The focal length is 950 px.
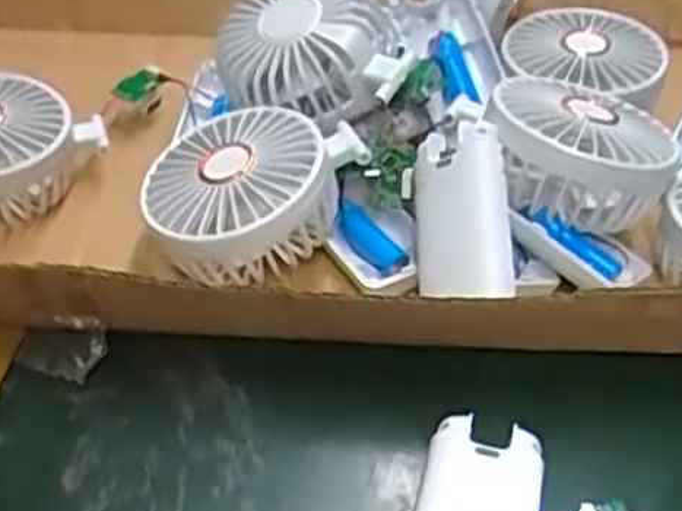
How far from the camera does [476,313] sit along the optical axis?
1.273 feet

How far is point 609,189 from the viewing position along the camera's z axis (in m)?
0.422

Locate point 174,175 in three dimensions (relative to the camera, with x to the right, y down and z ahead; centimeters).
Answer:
(-7.7, -3.7, 43.8)

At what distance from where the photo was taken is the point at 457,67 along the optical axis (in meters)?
0.499

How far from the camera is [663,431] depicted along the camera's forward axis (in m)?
0.403

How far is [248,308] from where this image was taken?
0.386m

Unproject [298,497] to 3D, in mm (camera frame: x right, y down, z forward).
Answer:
(-17, 94, 366)

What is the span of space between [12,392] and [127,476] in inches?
2.80

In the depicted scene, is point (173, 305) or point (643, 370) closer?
point (173, 305)

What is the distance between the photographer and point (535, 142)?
0.422 metres

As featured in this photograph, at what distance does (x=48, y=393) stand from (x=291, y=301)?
11.3cm

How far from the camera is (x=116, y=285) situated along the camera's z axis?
37.9cm

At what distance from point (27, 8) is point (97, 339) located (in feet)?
1.060

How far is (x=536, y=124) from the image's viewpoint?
16.76 inches

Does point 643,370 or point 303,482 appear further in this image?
point 643,370

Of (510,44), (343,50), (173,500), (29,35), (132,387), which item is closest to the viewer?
(173,500)

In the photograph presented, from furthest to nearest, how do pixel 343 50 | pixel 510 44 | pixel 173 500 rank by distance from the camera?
pixel 510 44 > pixel 343 50 > pixel 173 500

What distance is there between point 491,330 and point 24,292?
7.80 inches

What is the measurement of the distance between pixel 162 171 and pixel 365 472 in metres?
0.170

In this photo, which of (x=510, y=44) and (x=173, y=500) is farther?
(x=510, y=44)

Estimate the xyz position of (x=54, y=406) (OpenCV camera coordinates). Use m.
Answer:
(-0.120, 0.063, 0.389)

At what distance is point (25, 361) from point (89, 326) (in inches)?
1.24

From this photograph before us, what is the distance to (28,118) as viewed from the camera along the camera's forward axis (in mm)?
476
